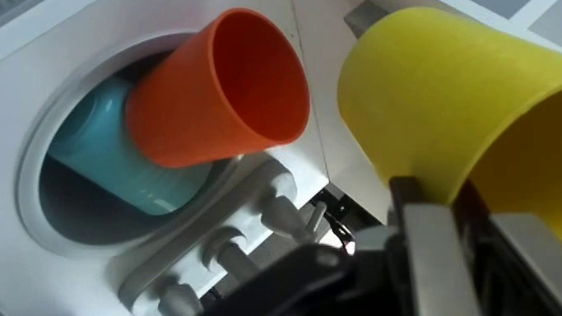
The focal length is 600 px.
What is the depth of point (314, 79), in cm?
44.3
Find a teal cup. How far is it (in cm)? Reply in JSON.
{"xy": [94, 148], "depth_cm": 34.1}
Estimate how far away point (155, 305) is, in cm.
44.0
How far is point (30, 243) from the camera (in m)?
0.344
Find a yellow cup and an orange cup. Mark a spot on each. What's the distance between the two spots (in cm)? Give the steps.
Yellow cup: at (466, 104), depth ≈ 14.9 cm
Orange cup: at (218, 107), depth ≈ 28.7 cm
Difference in the image plane ≈ 8.6 cm
Depth difference = 28.7 − 14.9 = 13.8 cm
Straight-line distance = √(difference in the image plane² + depth difference²) = √(8.6² + 13.8²) = 16.3 cm
